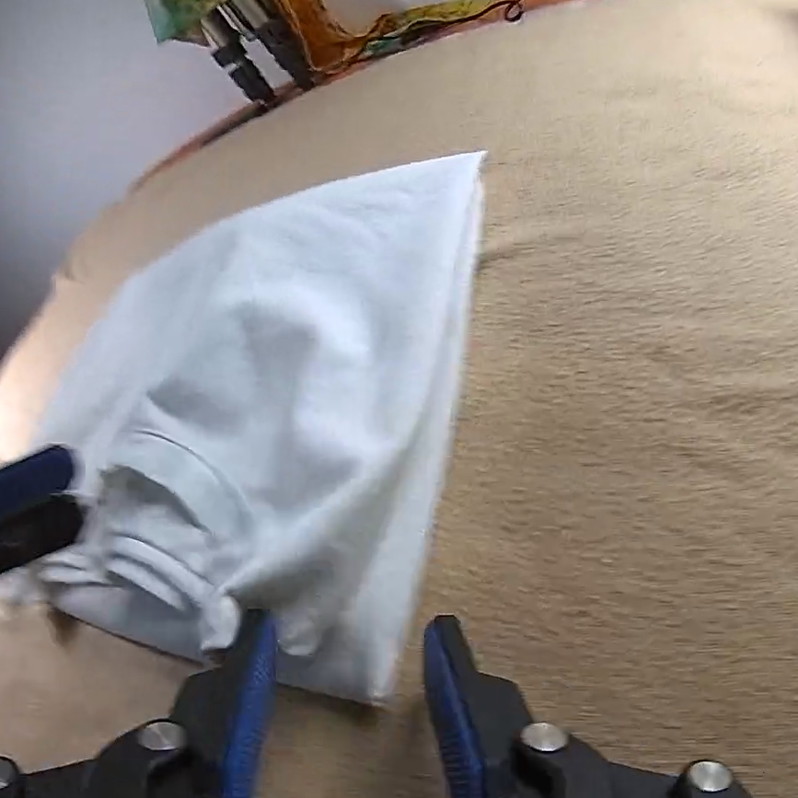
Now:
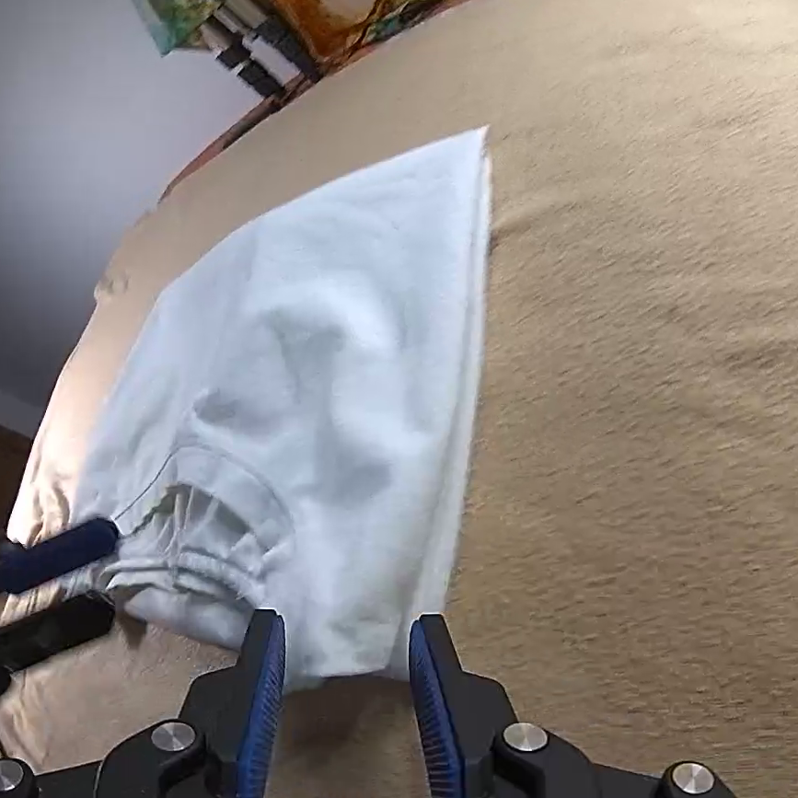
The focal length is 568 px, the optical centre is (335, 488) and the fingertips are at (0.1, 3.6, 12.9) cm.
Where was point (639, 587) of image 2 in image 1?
[612, 620]
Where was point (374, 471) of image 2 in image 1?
[339, 480]
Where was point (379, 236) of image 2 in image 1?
[363, 244]
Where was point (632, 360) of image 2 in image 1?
[616, 395]
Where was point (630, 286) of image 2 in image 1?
[618, 322]
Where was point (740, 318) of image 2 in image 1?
[727, 363]
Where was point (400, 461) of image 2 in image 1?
[368, 472]
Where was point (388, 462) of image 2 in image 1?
[355, 472]
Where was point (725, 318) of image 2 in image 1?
[712, 363]
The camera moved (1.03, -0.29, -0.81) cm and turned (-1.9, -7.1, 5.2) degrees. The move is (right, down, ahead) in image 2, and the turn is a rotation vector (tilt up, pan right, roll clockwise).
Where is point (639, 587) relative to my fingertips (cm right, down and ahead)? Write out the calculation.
Match in image 1: (612, 620)
Lens distortion: large, but it has little effect on this depth
With the camera's turn undone = (612, 620) rotated by (1.9, 7.1, -5.2) degrees = (714, 579)
Disparity in x = 714 - 639 = 75 px
Pixels from centre = 714 - 335 = 379 px
Depth = (focal length * move right - pixels from centre * move ahead) / disparity = (568 * 1.03 - 379 * (-0.81)) / 75 = (585.04 - (-306.99)) / 75 = 892.03 / 75 = 11.9 cm
Right of the camera ≈ 7.2 cm
Down from the camera ≈ 2.3 cm
Offset = (right, down, depth) - fingertips = (7.2, 2.3, 11.9) - (0.1, 3.6, 12.9) = (7.1, -1.3, -1.0) cm
Would the fingertips close on that exact spot? no
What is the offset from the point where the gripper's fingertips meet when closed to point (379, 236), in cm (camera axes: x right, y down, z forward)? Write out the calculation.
Match in image 1: (363, 244)
Lens distortion: large, but it has little effect on this depth
With the camera's turn undone = (363, 244) rotated by (1.9, 7.1, -5.2) degrees = (411, 214)
Disparity in x = 411 - 379 = 32 px
Pixels from centre = 411 - 335 = 76 px
Depth = (focal length * move right - pixels from centre * move ahead) / disparity = (568 * 1.03 - 76 * (-0.81)) / 32 = (585.04 - (-61.56)) / 32 = 646.6 / 32 = 20.2 cm
Right of the camera ≈ 1.7 cm
Down from the camera ≈ -9.7 cm
Offset = (right, down, depth) - fingertips = (1.7, -9.7, 20.2) - (0.1, 3.6, 12.9) = (1.6, -13.3, 7.3) cm
Would the fingertips close on that exact spot? no
